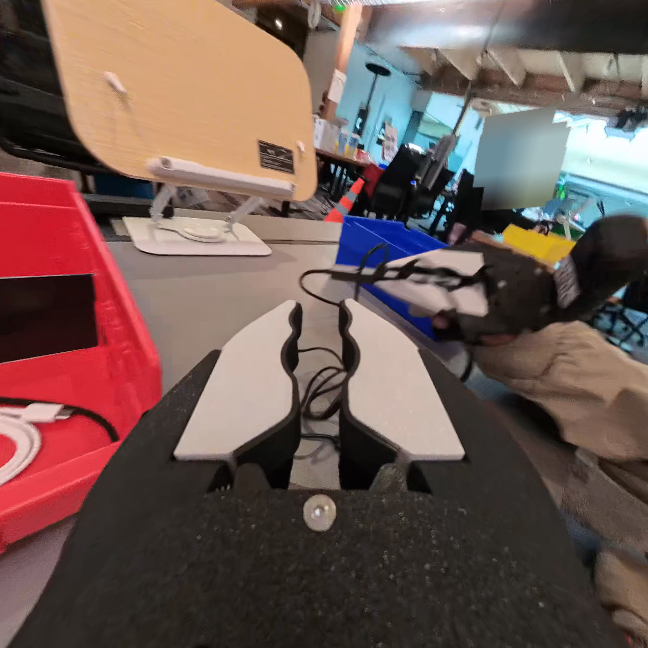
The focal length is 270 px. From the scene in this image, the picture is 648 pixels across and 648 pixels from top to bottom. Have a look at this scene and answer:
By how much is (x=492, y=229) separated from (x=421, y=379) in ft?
7.540

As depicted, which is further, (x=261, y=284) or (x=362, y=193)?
(x=362, y=193)

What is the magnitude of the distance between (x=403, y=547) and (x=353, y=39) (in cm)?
678.1

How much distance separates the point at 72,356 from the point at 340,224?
79.6cm

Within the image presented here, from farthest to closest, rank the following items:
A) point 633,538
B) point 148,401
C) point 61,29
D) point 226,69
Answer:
point 633,538 > point 226,69 > point 61,29 > point 148,401

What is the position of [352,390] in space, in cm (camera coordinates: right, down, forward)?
(0.8, 1.9, 7.8)

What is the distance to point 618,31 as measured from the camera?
2710 millimetres

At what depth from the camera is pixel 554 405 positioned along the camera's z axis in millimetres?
283

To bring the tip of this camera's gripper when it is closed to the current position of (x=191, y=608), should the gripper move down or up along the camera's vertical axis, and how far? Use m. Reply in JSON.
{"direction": "down", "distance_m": 0.051}

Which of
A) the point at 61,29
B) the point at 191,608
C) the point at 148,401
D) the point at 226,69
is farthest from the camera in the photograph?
the point at 226,69

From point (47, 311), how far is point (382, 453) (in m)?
0.265

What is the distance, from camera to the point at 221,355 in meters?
0.091

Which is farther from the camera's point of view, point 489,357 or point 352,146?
point 352,146

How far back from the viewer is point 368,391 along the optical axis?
7.8cm

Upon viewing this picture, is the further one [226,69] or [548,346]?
[226,69]

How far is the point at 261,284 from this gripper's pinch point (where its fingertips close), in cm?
30.9

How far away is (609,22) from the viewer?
2743 mm

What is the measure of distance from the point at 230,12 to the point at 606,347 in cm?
61.0

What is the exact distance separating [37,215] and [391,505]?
1.286 ft

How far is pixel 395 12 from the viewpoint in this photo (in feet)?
14.008

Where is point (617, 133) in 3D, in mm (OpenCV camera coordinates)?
(5330, -3465, 4944)

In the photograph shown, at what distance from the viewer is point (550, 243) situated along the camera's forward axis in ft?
4.810

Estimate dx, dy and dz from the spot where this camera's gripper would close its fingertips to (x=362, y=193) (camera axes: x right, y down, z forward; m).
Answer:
(0.426, -1.423, 2.844)

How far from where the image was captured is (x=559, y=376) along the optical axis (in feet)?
0.868

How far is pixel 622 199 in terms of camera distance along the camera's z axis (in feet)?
15.719

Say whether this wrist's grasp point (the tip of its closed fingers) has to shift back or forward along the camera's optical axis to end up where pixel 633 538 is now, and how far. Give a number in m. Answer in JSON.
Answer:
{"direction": "forward", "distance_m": 0.316}

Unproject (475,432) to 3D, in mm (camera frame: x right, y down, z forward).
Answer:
(37, 27, 67)
